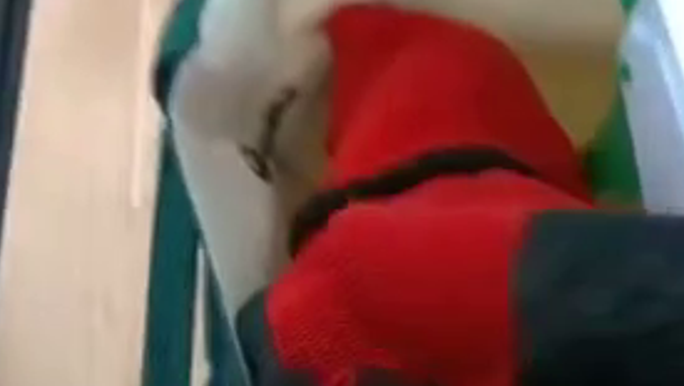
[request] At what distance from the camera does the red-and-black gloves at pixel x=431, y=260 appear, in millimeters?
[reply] Around 92 mm.
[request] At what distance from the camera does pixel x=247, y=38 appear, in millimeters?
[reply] Around 162 mm.
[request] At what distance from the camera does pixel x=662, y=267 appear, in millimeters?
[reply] Around 73 mm.
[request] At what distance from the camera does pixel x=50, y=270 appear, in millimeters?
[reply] Around 303 mm.
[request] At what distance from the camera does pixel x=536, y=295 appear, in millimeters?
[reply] Around 76 mm.
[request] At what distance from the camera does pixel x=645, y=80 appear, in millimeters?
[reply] Around 113 mm.
